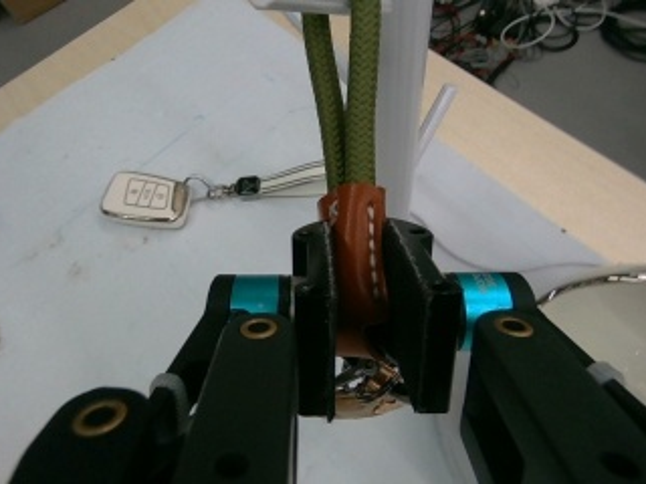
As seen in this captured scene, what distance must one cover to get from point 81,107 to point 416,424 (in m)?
0.38

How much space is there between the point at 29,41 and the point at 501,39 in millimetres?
1497

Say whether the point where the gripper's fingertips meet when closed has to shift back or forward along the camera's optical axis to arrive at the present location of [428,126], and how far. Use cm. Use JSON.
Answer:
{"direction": "forward", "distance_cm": 10.3}

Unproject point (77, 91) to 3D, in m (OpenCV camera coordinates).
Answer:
(-0.227, -0.139, 0.398)

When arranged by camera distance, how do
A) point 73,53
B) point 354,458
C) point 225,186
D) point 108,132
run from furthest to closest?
point 73,53 → point 108,132 → point 225,186 → point 354,458

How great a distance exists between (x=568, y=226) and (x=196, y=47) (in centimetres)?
34.8

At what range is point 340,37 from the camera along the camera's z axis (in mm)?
409

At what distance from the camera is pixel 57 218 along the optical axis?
339 millimetres

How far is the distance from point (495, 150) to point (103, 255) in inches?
12.06

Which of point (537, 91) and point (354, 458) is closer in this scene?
point (354, 458)

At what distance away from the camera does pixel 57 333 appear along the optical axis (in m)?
0.30

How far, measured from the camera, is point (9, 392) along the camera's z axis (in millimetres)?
283

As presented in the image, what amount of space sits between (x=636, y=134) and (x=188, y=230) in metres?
1.14

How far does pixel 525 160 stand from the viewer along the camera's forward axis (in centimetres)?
33.4

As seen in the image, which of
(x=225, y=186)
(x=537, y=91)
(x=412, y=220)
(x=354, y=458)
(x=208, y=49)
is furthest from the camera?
(x=537, y=91)

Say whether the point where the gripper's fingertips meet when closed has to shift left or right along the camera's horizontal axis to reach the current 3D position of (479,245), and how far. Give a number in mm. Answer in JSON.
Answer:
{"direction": "right", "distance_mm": 97}

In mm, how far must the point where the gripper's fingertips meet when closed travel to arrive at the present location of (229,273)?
204

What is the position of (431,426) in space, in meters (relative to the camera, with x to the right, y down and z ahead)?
(0.061, 0.104, 0.248)

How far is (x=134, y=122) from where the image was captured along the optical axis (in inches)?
14.67

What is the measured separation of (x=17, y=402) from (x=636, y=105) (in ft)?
4.35

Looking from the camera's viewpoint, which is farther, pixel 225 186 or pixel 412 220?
pixel 225 186

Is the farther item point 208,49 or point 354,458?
point 208,49

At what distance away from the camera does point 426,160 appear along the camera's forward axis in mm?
323

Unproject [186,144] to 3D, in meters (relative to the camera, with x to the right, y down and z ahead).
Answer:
(-0.112, -0.080, 0.356)

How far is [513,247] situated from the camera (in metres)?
0.29

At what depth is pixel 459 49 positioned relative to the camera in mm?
1205

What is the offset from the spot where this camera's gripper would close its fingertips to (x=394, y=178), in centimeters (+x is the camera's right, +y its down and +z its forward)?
(2.7, -3.6, 9.0)
